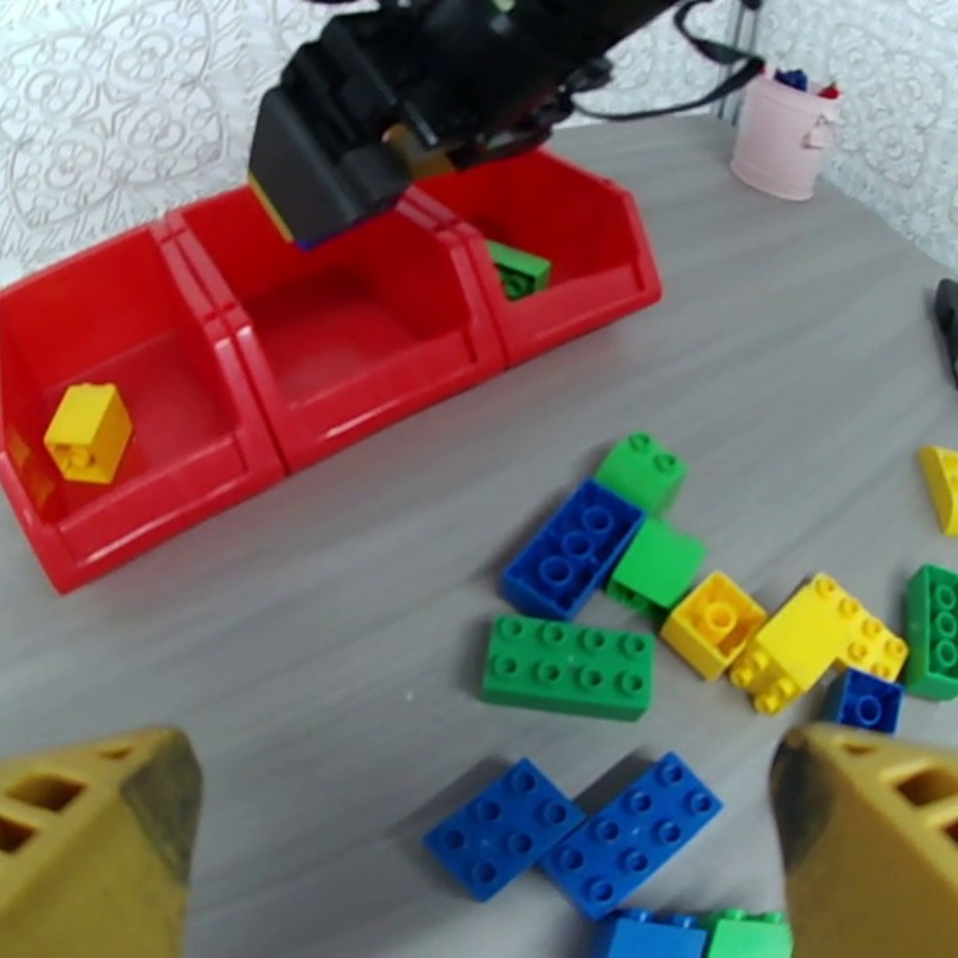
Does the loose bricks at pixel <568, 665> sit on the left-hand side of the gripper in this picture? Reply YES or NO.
NO
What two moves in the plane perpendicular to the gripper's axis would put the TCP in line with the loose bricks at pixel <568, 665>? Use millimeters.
35 right and 94 down
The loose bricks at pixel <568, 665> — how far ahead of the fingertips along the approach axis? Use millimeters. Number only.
119
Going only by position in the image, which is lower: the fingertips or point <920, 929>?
point <920, 929>
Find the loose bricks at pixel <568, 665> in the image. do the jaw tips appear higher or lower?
lower
